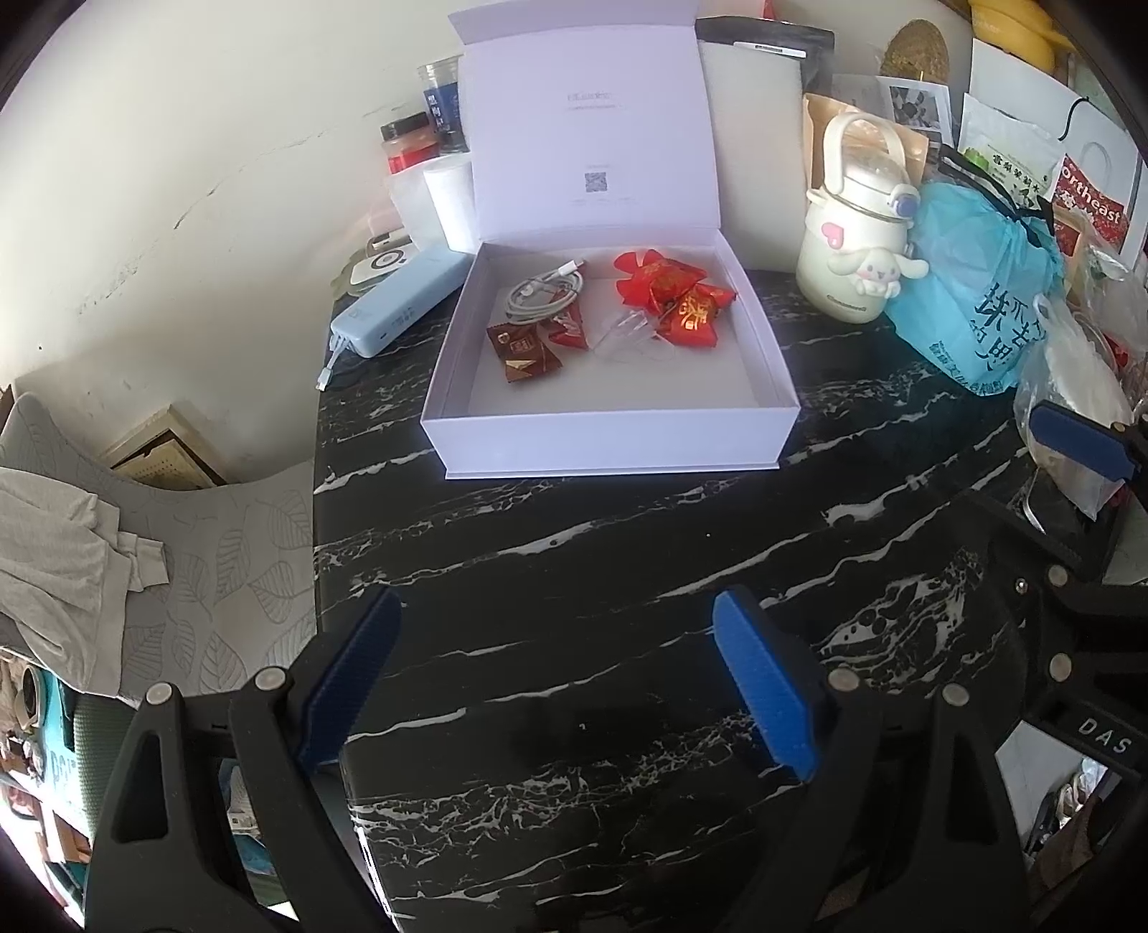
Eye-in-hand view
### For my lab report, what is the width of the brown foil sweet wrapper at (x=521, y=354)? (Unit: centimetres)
roughly 3.6 cm

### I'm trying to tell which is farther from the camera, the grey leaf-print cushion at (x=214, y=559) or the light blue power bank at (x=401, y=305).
The grey leaf-print cushion, I'd say.

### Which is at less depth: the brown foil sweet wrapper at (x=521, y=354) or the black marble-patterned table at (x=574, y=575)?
I'd say the black marble-patterned table.

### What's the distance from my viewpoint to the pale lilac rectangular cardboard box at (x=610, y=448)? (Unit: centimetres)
The pale lilac rectangular cardboard box at (x=610, y=448) sits about 26.2 cm away.

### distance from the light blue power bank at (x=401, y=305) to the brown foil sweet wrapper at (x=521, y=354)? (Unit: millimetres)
Roughly 146 mm.

